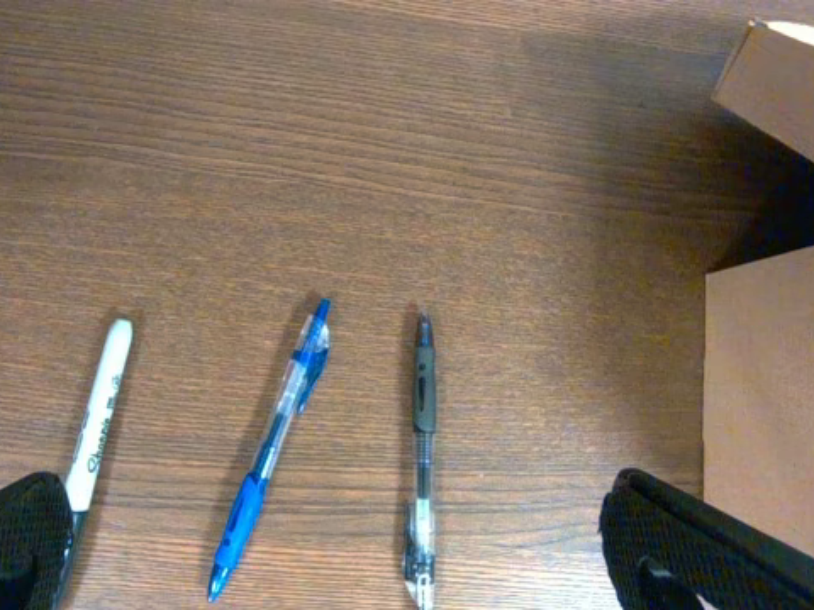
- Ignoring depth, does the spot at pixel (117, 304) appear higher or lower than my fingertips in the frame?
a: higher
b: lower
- a: higher
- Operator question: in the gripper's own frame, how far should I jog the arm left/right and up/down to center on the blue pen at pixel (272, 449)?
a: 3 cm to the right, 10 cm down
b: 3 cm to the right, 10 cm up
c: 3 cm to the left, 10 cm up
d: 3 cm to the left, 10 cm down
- d: 3 cm to the left, 10 cm down
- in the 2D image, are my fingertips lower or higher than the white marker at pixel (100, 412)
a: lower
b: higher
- a: lower
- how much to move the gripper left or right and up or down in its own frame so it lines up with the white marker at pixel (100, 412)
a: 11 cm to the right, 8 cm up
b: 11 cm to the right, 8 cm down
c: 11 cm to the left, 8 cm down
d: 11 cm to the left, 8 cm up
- c: 11 cm to the left, 8 cm down
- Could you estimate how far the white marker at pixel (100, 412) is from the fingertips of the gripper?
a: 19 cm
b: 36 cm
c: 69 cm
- a: 19 cm
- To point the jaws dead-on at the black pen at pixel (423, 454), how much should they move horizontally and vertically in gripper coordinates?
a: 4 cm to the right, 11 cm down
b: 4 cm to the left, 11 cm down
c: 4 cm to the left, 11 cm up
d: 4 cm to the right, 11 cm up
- a: 4 cm to the right, 11 cm down
